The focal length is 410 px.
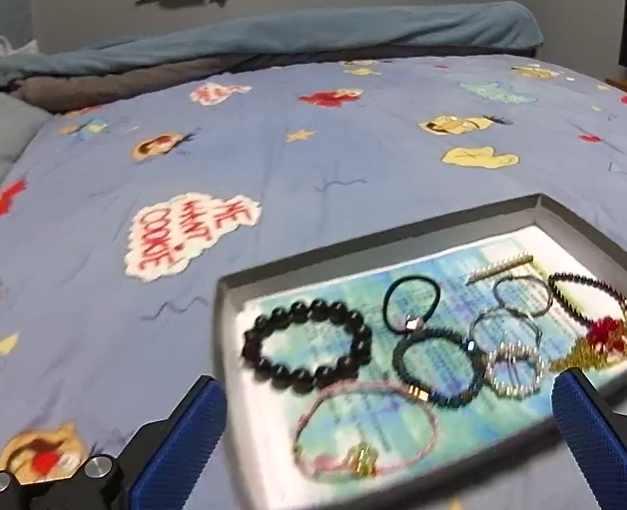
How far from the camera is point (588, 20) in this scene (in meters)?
1.486

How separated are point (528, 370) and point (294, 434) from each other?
0.492 ft

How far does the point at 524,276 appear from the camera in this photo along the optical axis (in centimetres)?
29.7

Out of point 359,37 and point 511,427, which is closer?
point 511,427

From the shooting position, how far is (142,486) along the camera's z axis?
6.9cm

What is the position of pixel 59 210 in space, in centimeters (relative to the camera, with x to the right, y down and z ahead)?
(-36.0, -6.2, 49.8)

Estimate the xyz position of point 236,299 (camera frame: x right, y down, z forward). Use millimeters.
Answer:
(-60, 34, 315)

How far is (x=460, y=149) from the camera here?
0.513 metres

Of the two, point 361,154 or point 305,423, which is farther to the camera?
point 361,154

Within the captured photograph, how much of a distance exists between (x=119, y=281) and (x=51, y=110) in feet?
3.148

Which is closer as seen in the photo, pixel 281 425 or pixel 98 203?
pixel 281 425

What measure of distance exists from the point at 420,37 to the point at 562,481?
3.946ft

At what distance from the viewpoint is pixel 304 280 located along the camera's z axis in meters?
0.323

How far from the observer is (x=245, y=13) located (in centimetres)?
195.1

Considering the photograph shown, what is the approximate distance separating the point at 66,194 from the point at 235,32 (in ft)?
2.422

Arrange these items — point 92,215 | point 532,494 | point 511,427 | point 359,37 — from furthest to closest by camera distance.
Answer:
point 359,37 > point 92,215 > point 511,427 > point 532,494

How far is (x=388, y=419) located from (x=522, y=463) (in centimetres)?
8.1

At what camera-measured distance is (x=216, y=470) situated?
0.209 metres

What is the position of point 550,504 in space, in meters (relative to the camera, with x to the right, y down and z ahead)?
(0.117, 0.131, 0.159)

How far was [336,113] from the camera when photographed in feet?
2.269

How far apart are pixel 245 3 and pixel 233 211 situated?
6.539 feet

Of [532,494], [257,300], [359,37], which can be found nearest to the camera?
[532,494]

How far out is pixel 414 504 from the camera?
0.579 feet
